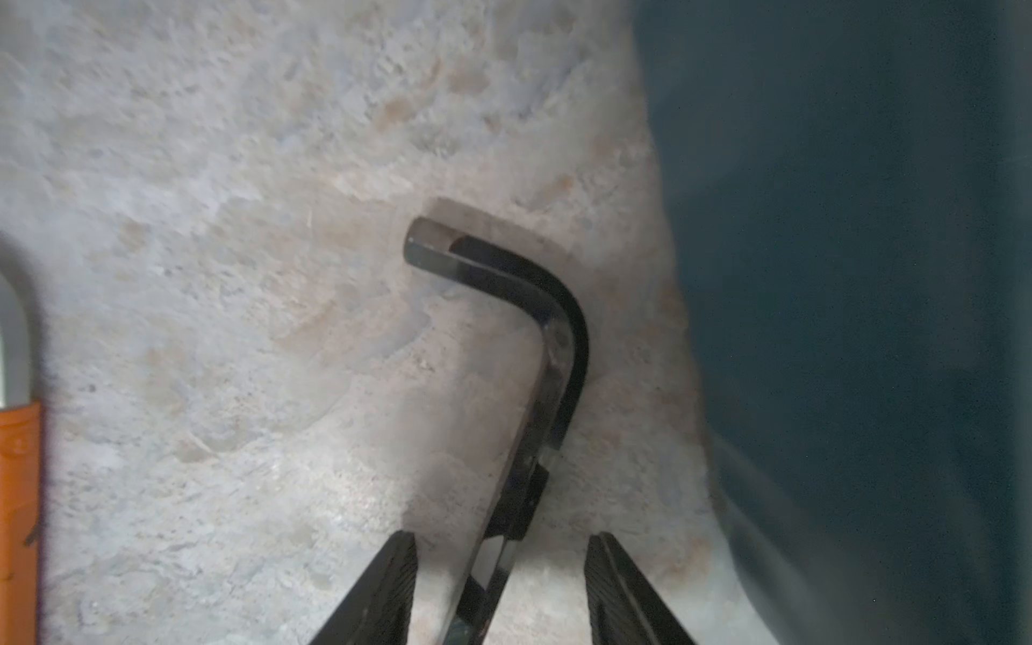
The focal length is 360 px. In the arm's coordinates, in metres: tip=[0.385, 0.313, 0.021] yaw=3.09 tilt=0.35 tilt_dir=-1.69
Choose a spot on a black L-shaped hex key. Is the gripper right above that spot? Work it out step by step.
Black L-shaped hex key: pixel (552, 362)
Going straight down, the gripper lands at: (505, 543)
Offset right in the picture ≈ 0.012 m
Offset up in the picture ≈ 0.046 m
Picture right, in the arm's axes = (cos(yaw), sin(yaw)) = (cos(3.09), sin(3.09)) = (-0.999, 0.052)
Picture up, in the arm's axes = (-sin(yaw), cos(yaw)) = (-0.052, -0.999)
Move = offset right * picture right + offset up * picture up = 0.012 * (-0.999, 0.052) + 0.046 * (-0.052, -0.999) = (-0.014, -0.045) m
Target = tip + move = (0.385, 0.313) + (-0.014, -0.045) = (0.371, 0.268) m
Distance to move = sqrt((-0.014)^2 + (-0.045)^2) = 0.047 m
Lined up (within 0.02 m)? 0.047 >= 0.02, so no
